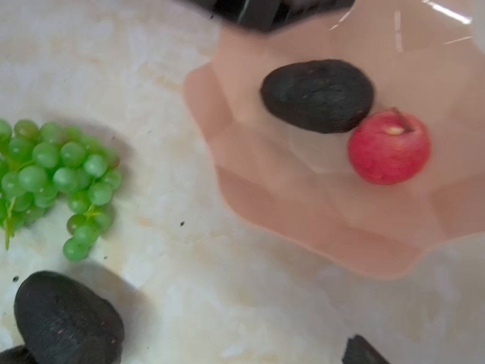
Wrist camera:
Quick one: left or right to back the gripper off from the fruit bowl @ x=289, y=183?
left
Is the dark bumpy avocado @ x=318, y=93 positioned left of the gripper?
no
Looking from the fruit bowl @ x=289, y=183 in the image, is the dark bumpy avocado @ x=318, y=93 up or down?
up
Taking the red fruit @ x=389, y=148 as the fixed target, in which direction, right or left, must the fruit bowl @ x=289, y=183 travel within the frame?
right
